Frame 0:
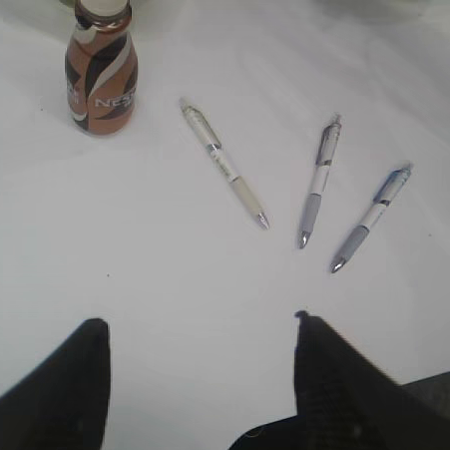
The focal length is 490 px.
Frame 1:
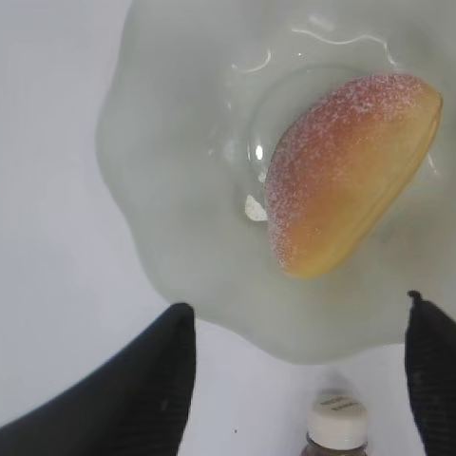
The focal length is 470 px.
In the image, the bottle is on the right.
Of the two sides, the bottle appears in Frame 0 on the left.
